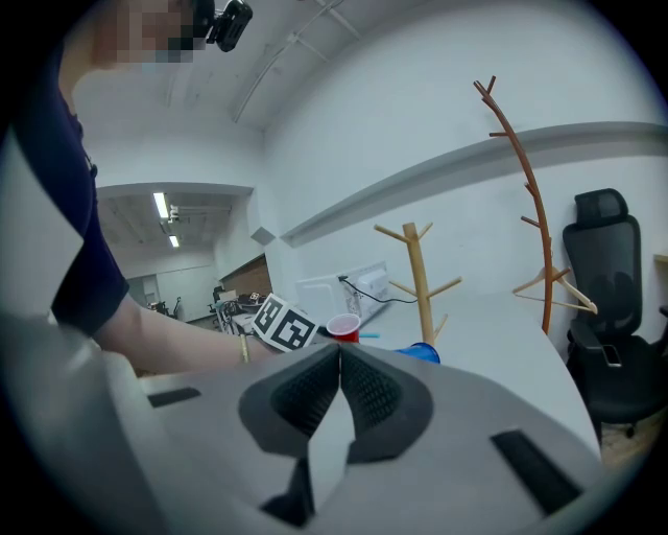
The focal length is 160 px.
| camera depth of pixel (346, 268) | 133 cm |
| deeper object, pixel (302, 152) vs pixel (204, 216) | pixel (204, 216) |
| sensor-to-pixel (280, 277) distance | 172 cm |
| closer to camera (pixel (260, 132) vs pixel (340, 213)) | pixel (340, 213) |
